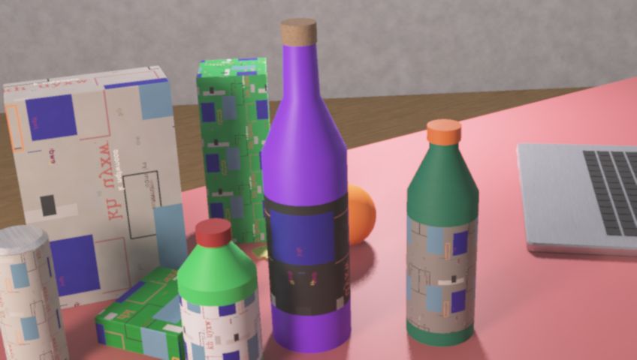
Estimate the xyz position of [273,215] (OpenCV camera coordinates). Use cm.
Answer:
(-4.0, 3.1, 77.1)

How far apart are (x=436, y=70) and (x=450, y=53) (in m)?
0.098

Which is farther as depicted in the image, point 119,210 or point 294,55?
point 119,210

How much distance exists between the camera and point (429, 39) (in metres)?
4.050

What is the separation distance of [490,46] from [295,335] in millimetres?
3455

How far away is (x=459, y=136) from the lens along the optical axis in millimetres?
757

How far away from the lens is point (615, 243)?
965 millimetres

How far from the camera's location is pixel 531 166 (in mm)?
1178

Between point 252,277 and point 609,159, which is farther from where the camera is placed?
point 609,159

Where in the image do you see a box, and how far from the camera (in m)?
(234,142), 0.972 m

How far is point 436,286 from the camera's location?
0.789 metres

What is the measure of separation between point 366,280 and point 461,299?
0.510 ft

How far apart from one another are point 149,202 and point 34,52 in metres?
3.366

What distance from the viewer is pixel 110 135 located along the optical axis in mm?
849

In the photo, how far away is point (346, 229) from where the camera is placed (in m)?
0.788

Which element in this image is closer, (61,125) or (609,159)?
(61,125)

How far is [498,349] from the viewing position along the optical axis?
2.643 ft

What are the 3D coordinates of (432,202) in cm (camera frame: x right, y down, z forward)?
(9.9, 1.9, 76.0)
